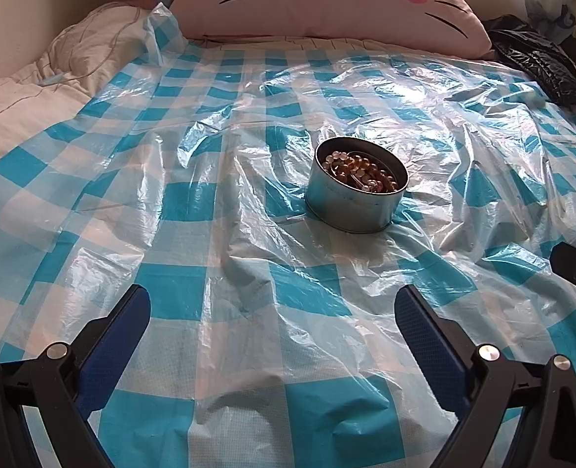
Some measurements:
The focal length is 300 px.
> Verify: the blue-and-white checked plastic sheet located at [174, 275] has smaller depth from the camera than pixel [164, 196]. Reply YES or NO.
YES
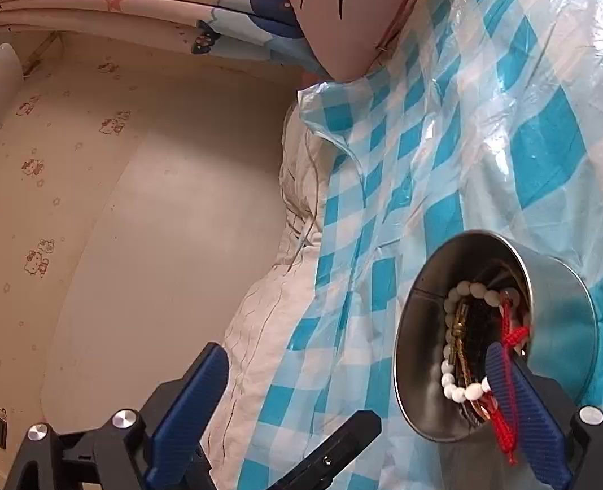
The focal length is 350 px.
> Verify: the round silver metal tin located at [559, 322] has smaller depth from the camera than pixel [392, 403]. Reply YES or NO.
YES
